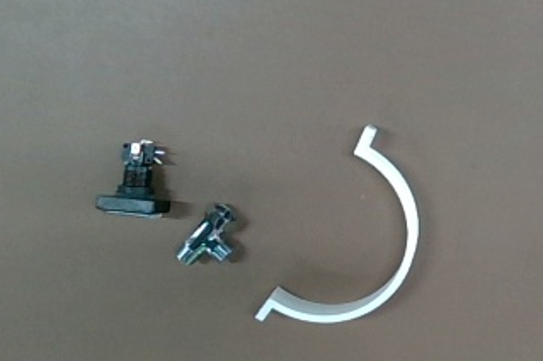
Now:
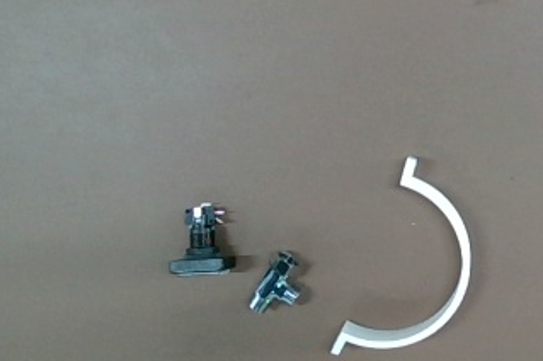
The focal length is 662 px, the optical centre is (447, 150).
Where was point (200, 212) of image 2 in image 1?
[138, 148]
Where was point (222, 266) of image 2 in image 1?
[153, 209]
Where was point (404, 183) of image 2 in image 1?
[359, 152]
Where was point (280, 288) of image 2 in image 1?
[211, 242]
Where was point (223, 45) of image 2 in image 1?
out of view
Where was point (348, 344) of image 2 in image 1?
[274, 312]
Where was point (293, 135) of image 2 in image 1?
[250, 83]
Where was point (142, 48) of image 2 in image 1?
out of view
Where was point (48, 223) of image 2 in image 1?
out of view
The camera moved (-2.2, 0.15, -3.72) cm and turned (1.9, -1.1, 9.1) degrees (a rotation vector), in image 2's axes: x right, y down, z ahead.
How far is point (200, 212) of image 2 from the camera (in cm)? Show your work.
In image 1: (138, 148)
Lens distortion: small
With the camera's turn undone = (138, 148) rotated by (-1.9, 1.1, -9.1) degrees = (158, 217)
Parallax in x = 158 - 200 = -42 px
Pixels from centre = 158 - 447 = -289 px
Depth = (focal length × move right - pixels from centre × move ahead) / parallax = (662 × (-2.2) - (-289) × (-3.72)) / (-42) = (-1456.4 - 1075.08) / (-42) = -2531.48 / (-42) = 60.3 cm
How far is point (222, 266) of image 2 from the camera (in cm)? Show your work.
In image 1: (153, 209)
Lens distortion: small
With the camera's turn undone = (153, 209) rotated by (-1.9, 1.1, -9.1) degrees = (181, 275)
Parallax in x = 181 - 222 = -41 px
Pixels from centre = 181 - 447 = -266 px
Depth = (focal length × move right - pixels from centre × move ahead) / parallax = (662 × (-2.2) - (-266) × (-3.72)) / (-41) = (-1456.4 - 989.52) / (-41) = -2445.92 / (-41) = 59.7 cm
